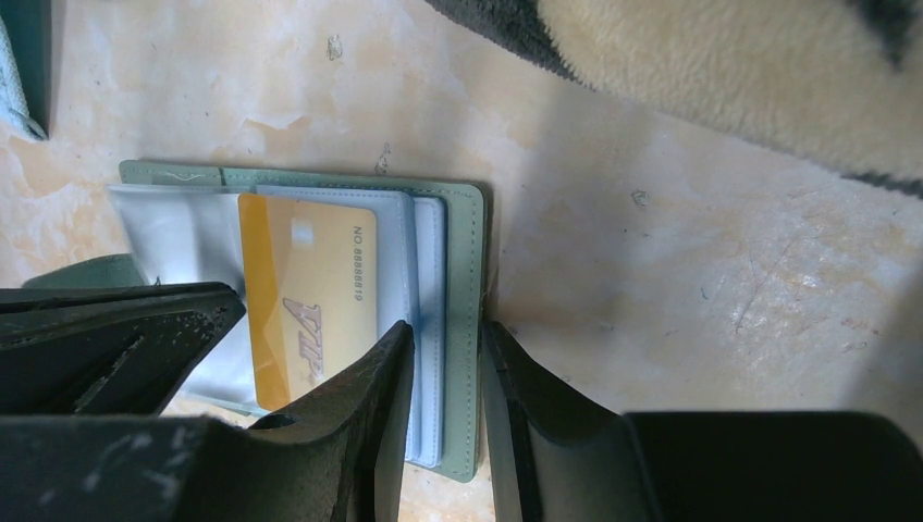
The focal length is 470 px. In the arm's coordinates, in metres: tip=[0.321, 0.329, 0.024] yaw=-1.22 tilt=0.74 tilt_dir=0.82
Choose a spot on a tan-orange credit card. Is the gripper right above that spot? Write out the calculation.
Tan-orange credit card: at (309, 239)
Where the gripper would land: (455, 324)
Error right in the picture ≈ -0.049 m
Error up in the picture ≈ 0.025 m
Picture right, in the arm's axes = (cos(yaw), sin(yaw)) = (cos(-1.22), sin(-1.22)) = (0.344, -0.939)
Picture up, in the arm's axes = (-sin(yaw), cos(yaw)) = (0.939, 0.344)
Move = error right × picture right + error up × picture up = -0.049 × (0.344, -0.939) + 0.025 × (0.939, 0.344) = (0.007, 0.055) m
Target = tip + move = (0.321, 0.329) + (0.007, 0.055) = (0.328, 0.384) m
Length of the move = √(0.007² + 0.055²) = 0.055 m
Lined up (within 0.02 m)? 0.055 ≥ 0.02, so no
